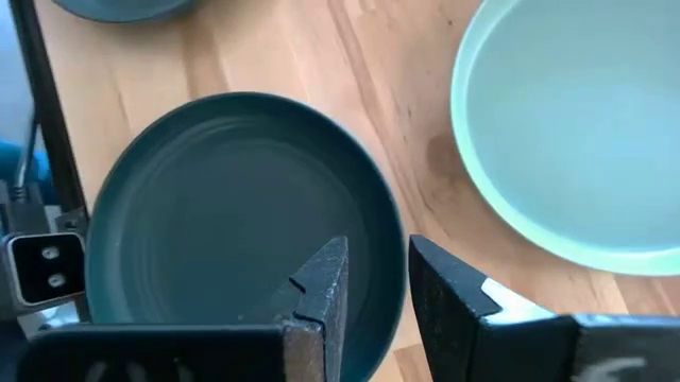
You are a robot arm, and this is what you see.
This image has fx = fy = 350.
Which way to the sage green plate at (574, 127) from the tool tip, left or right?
Right.

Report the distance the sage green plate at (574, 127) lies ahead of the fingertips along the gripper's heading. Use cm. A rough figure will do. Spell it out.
Ten centimetres.

